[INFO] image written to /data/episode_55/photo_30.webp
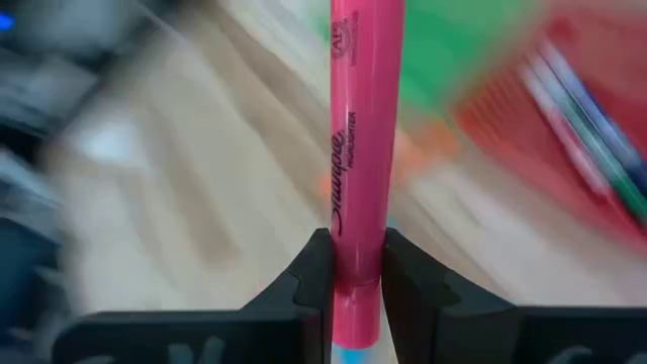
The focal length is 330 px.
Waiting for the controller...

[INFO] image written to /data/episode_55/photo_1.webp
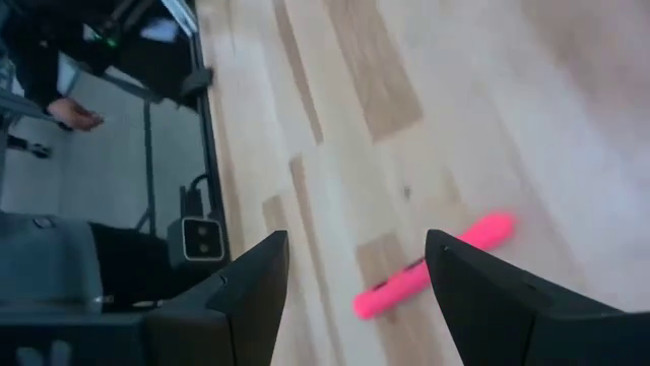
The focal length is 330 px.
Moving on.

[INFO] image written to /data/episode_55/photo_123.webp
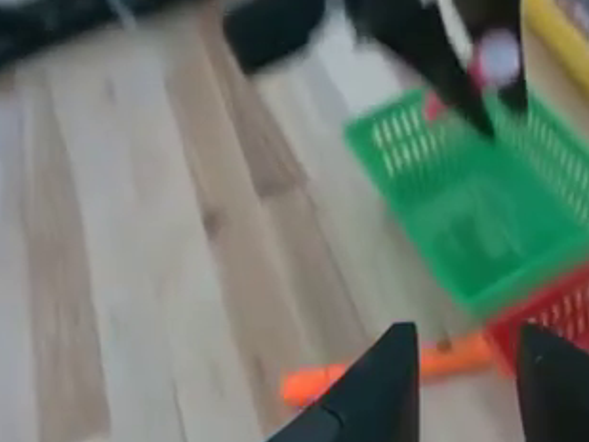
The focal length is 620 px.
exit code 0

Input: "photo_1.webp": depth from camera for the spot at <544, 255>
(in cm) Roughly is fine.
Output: Somewhere near 20 cm.
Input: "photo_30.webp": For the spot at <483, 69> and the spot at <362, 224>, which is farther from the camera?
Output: Looks like the spot at <483, 69>.
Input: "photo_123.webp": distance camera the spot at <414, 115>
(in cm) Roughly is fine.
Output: Around 40 cm.
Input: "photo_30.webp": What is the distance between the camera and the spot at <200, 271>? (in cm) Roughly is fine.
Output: The depth is 35 cm.
